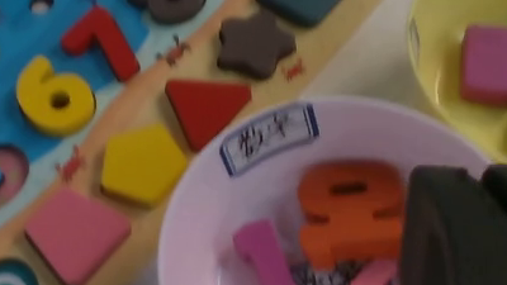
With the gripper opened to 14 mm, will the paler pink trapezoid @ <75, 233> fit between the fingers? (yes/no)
No.
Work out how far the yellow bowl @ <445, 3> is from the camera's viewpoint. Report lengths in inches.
Roughly 12.3 in.
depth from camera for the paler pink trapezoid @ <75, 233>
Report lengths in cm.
Roughly 29.3 cm.
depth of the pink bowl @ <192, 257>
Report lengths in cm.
Roughly 26.5 cm.
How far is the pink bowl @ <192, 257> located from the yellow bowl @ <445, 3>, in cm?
Roughly 14.5 cm.
